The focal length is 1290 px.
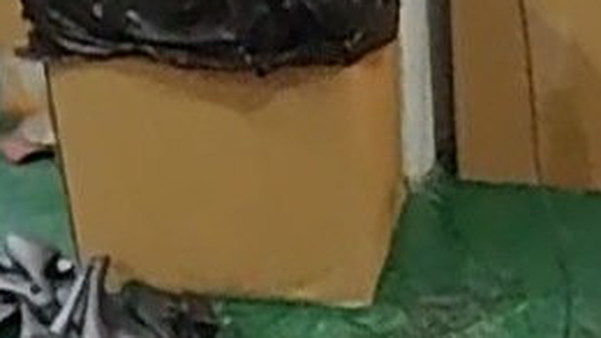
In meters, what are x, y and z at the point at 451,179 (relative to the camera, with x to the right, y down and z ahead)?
(0.206, 0.014, 1.790)

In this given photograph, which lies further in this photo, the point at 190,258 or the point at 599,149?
the point at 599,149

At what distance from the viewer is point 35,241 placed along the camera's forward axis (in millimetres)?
1745

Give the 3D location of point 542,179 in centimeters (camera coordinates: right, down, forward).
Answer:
(32.4, 1.4, 177.3)

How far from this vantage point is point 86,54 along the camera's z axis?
1461mm

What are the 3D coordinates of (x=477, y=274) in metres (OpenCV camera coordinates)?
(0.210, 0.126, 1.562)

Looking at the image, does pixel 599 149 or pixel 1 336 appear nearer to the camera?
pixel 1 336

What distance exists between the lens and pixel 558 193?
5.845ft

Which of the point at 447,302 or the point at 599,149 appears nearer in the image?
the point at 447,302

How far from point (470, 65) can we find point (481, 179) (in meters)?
0.155

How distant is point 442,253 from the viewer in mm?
1629

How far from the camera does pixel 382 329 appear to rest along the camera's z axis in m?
1.499

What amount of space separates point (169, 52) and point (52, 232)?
0.455 m

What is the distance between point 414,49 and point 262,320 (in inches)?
17.63

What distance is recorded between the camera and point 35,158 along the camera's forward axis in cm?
209.4

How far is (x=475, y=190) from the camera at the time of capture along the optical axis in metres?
1.766

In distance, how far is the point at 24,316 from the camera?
60.40 inches

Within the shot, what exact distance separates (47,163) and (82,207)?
504 mm

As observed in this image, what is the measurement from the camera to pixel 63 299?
5.056ft

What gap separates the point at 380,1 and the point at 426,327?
0.374 meters

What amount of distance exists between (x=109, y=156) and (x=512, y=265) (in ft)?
1.633
